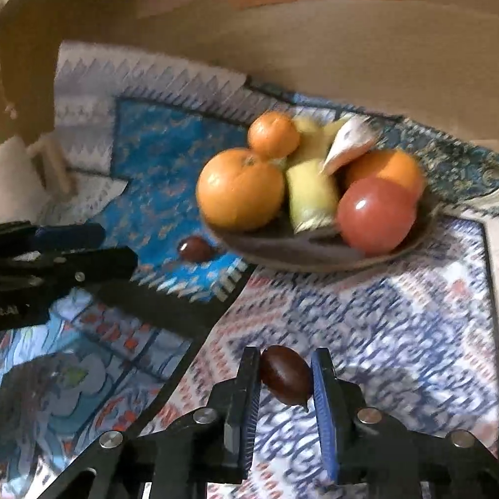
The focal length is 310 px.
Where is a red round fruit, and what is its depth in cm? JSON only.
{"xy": [378, 213], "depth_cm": 16.3}
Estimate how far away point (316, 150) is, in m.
0.22
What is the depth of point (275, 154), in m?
0.21
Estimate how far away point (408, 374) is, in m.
0.14
